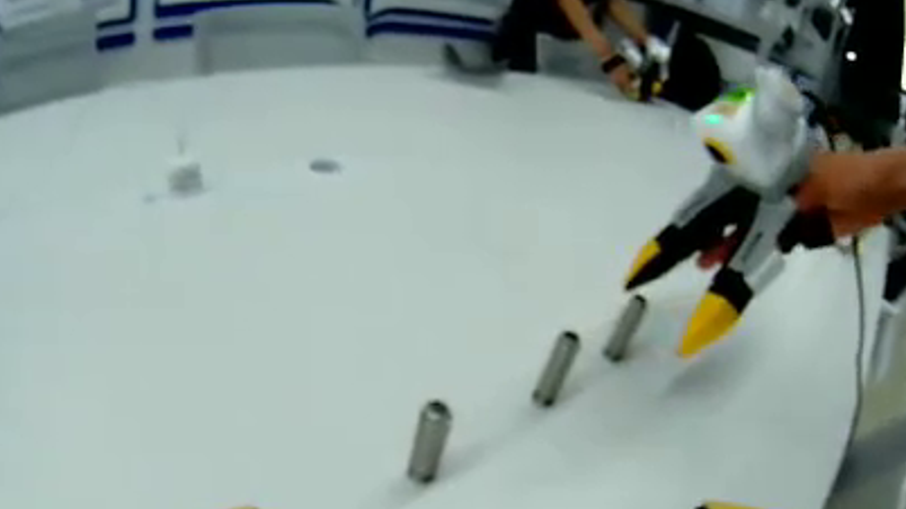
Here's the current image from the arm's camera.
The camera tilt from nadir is 59 degrees.
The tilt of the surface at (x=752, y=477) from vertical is 90 degrees.
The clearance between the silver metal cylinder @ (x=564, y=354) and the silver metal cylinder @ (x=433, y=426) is 0.087 m.
